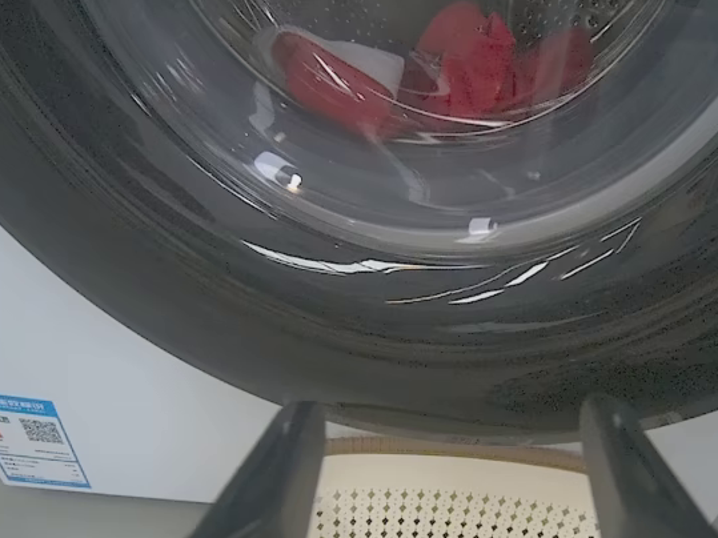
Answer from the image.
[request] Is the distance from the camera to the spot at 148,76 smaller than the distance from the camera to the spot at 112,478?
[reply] yes
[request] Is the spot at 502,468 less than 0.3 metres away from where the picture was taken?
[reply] no
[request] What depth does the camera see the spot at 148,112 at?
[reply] roughly 0.337 metres
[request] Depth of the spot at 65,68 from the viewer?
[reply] roughly 0.312 metres
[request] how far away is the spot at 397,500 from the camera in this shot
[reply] roughly 0.476 metres
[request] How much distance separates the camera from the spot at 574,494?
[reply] roughly 0.449 metres
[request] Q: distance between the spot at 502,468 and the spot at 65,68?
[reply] roughly 0.356 metres
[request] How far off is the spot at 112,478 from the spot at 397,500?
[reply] roughly 0.232 metres
